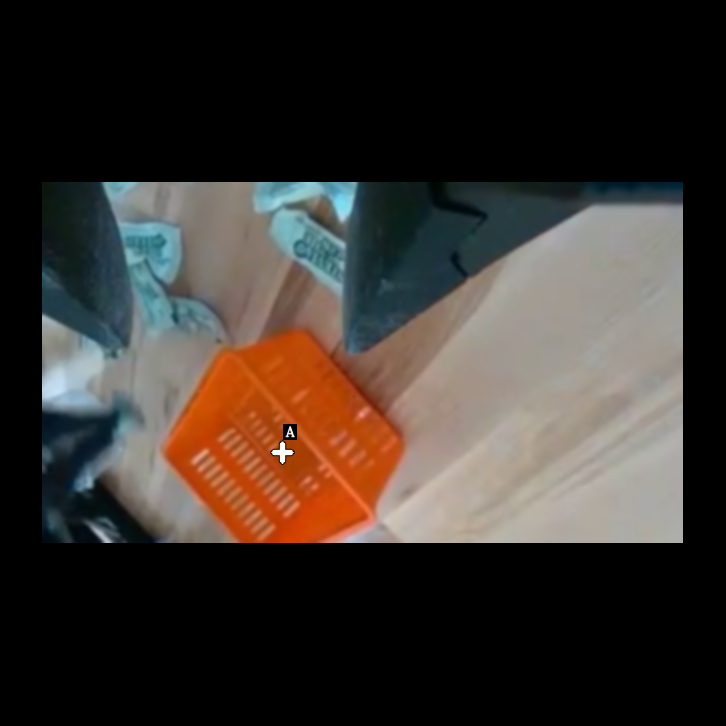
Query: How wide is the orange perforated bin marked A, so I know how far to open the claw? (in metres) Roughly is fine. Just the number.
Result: 0.12
